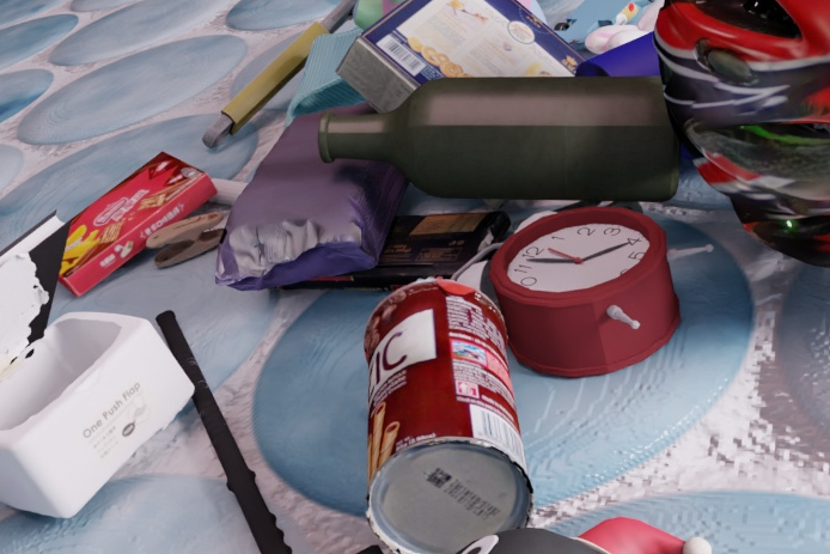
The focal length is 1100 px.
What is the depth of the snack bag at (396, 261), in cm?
70.1
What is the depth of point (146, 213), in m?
0.835
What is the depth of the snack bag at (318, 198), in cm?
72.3
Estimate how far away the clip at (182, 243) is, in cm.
79.9
